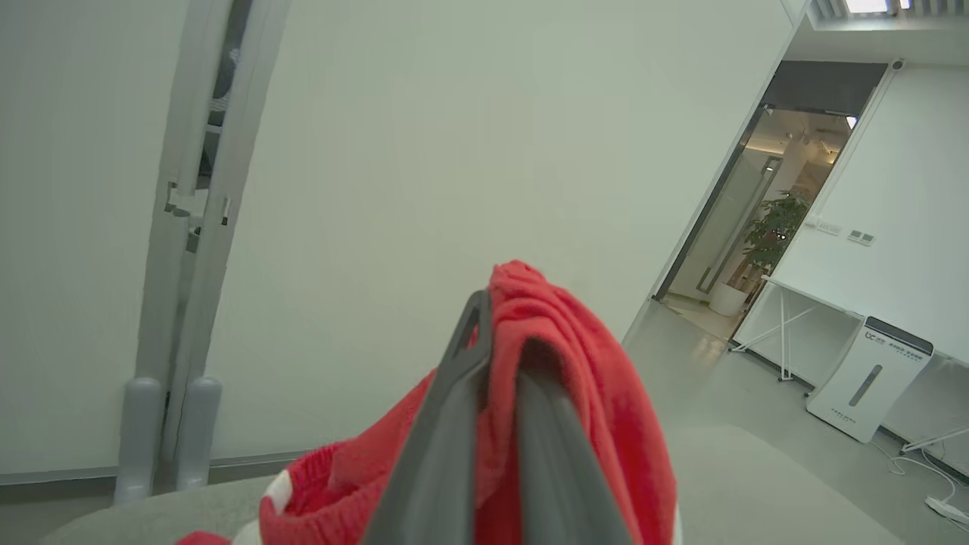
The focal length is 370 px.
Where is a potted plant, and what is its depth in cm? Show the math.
Location: (772, 229)
Opposite edges: (722, 314), (792, 194)
Apparent size = √((792 - 722)² + (314 - 194)²) = 139 px
True size ≈ 135.0 cm
Depth = focal length · true size / apparent size = 370 · 135.0 / 139 = 359.4 cm
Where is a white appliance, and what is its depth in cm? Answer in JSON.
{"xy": [852, 400], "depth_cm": 221.0}
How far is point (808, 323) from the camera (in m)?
2.855
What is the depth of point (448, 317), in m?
0.691
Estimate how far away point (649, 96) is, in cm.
70.2
